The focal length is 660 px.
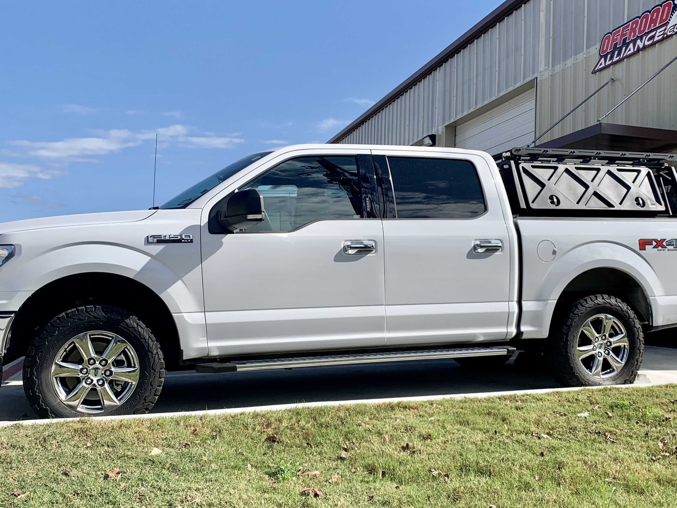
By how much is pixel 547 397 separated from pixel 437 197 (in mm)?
1925

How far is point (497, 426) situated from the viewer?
14.6 feet

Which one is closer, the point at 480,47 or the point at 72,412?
the point at 72,412

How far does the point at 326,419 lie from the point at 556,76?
985cm

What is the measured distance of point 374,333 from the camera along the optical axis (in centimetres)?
540

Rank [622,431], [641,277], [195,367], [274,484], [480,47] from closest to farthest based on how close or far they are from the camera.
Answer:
[274,484]
[622,431]
[195,367]
[641,277]
[480,47]

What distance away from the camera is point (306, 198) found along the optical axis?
17.6 ft

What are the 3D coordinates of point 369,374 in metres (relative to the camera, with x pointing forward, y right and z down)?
(7.27, 0.35, 1.33)

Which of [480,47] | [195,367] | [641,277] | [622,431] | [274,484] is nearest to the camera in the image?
[274,484]

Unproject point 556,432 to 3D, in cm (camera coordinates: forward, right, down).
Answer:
(436, 146, 120)

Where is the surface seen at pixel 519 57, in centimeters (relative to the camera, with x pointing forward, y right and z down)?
(1344, 370, -399)

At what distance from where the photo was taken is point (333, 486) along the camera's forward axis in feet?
11.0

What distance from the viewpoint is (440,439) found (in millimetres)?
4136

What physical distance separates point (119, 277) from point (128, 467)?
5.75ft

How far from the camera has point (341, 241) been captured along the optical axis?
17.3ft

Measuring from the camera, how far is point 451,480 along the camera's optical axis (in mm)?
3411

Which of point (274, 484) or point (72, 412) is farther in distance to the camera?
point (72, 412)

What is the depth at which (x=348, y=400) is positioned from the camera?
5589mm

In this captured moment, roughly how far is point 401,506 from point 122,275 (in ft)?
9.33

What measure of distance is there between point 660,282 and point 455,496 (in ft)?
13.3

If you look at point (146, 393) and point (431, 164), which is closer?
point (146, 393)

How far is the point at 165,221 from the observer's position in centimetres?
501

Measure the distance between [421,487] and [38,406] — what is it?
2946mm
